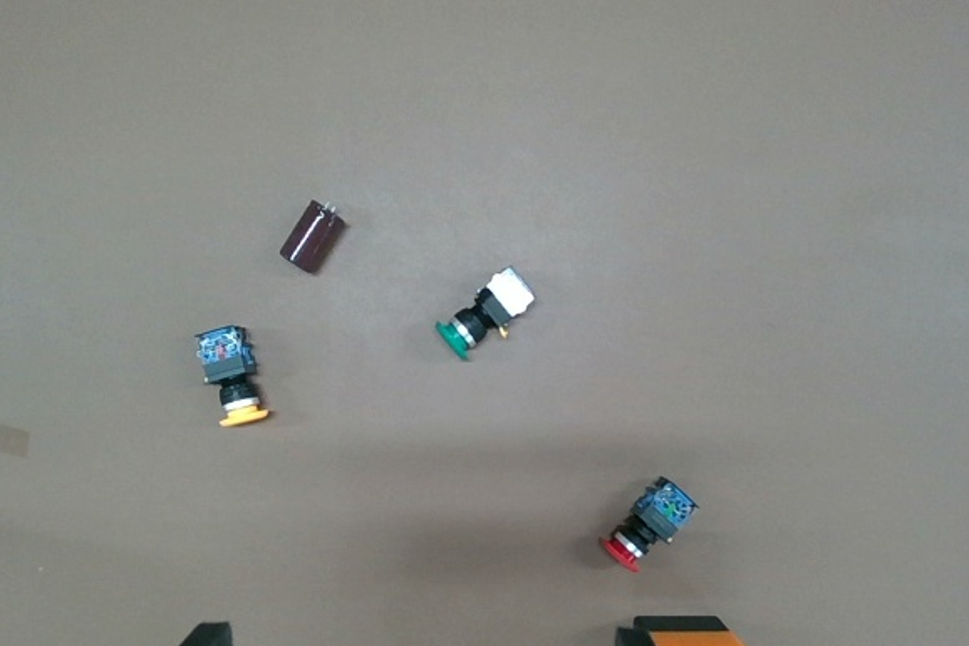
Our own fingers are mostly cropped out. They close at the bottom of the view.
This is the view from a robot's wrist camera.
Query: TCP to the dark cylindrical capacitor, side/vertical/depth components?
Result: 105mm to the left, then 160mm up, then 370mm forward
